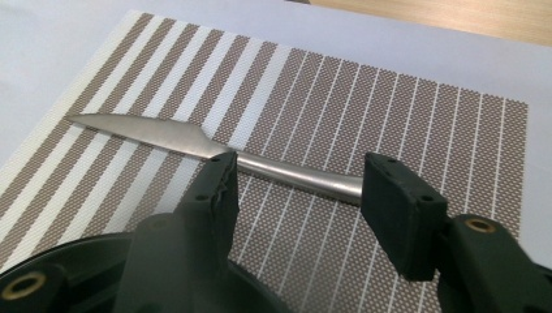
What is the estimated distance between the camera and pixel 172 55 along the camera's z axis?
0.21m

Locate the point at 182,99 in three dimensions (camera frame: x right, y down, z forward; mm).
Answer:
(-64, -39, 197)

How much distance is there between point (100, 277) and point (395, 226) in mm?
76

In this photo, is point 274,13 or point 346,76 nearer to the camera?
point 346,76

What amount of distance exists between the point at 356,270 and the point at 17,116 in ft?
0.83

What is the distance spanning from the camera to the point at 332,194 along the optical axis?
0.16 metres

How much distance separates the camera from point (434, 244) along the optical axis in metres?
0.07

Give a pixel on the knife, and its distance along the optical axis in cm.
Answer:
(195, 142), 17.8 cm

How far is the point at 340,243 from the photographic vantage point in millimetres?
148

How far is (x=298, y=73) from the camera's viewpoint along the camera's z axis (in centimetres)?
19.5

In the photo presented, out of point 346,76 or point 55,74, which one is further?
point 55,74

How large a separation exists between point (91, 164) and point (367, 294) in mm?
181

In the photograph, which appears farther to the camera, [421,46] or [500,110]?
[421,46]

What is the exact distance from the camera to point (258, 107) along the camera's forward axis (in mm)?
187

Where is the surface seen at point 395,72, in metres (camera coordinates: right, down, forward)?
(0.080, -0.055, 0.188)

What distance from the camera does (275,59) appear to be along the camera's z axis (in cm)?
20.3

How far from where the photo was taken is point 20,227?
0.17 metres

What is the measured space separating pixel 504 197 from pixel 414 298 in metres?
0.07
